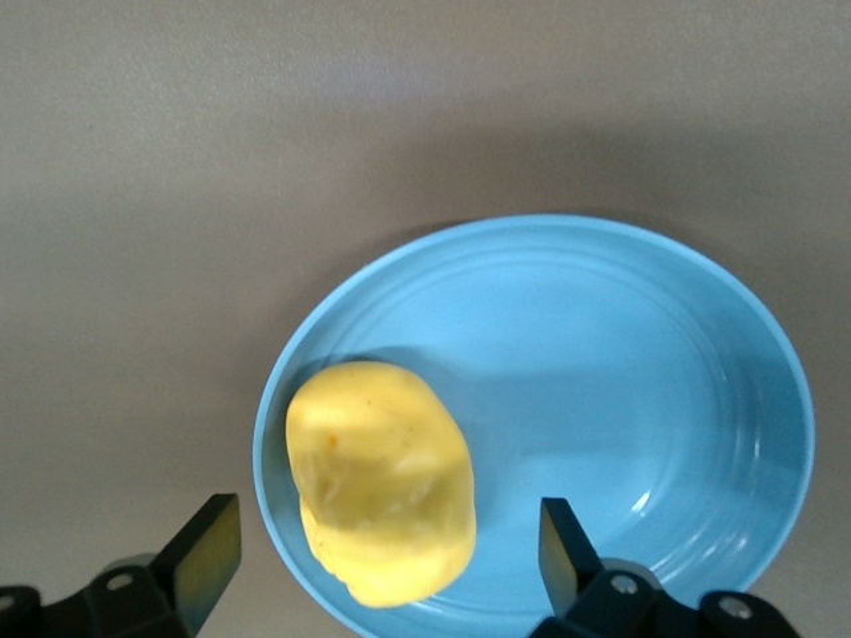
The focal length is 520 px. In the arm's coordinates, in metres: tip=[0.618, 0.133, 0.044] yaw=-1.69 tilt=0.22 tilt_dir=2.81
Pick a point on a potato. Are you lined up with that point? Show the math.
Potato: pixel (376, 448)
Spot straight below the gripper: (394, 508)
Gap right in the image ~ -0.004 m
Gap up in the image ~ 0.024 m
Image right, in the arm's axes = (cos(yaw), sin(yaw)) = (cos(-1.69), sin(-1.69)) = (-0.119, -0.993)
Image up, in the arm's axes = (-sin(yaw), cos(yaw)) = (0.993, -0.119)
Move = gap right * image right + gap up * image up = -0.004 * (-0.119, -0.993) + 0.024 * (0.993, -0.119) = (0.024, 0.001) m
New position = tip + move = (0.618, 0.133) + (0.024, 0.001) = (0.642, 0.134) m
Distance to move = sqrt(0.024**2 + 0.001**2) = 0.024 m
Lined up (within 0.02 m)? 0.024 >= 0.02, so no
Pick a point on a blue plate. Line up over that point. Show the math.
Blue plate: pixel (613, 375)
Spot straight below the gripper: (394, 508)
Gap right in the image ~ 0.078 m
Gap up in the image ~ 0.028 m
Image right, in the arm's axes = (cos(yaw), sin(yaw)) = (cos(-1.69), sin(-1.69)) = (-0.119, -0.993)
Image up, in the arm's axes = (-sin(yaw), cos(yaw)) = (0.993, -0.119)
Move = gap right * image right + gap up * image up = 0.078 * (-0.119, -0.993) + 0.028 * (0.993, -0.119) = (0.019, -0.081) m
New position = tip + move = (0.618, 0.133) + (0.019, -0.081) = (0.637, 0.052) m
Distance to move = sqrt(0.019**2 + (-0.081)**2) = 0.083 m
Lined up before the move (within 0.02 m)? 0.083 >= 0.02, so no
